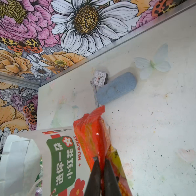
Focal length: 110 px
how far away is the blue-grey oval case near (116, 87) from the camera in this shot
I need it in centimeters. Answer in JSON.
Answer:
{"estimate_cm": 37}
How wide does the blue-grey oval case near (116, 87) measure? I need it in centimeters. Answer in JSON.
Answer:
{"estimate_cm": 6}
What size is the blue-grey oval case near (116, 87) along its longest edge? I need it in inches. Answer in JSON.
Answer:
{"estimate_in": 6}
